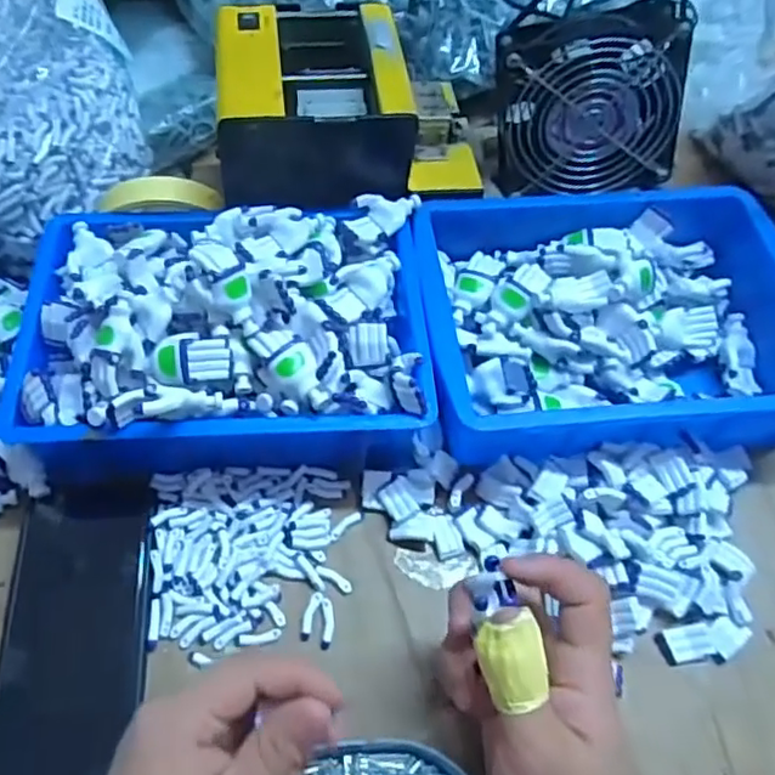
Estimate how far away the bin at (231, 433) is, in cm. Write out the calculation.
Edges: (0, 403), (436, 389)
True span: about 26.7 cm
Span in pixels = sqrt((436 - 0)^2 + (403 - 389)^2) = 436 px
Focal length: about 680 px
Depth = focal length * true span / span in pixels = 680 * 26.7 / 436 = 41.6 cm
